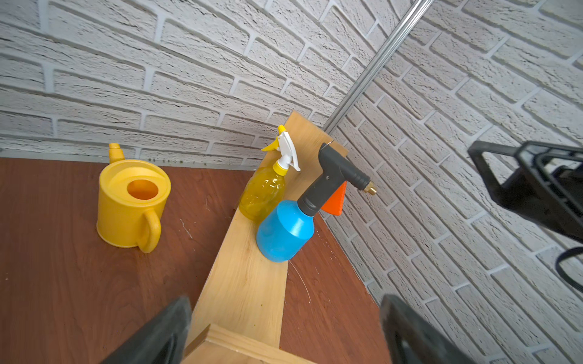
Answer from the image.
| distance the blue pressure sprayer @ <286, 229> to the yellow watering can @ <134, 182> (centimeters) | 26.4 |
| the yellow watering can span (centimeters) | 14.9 |
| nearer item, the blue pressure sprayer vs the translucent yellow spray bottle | blue pressure sprayer |
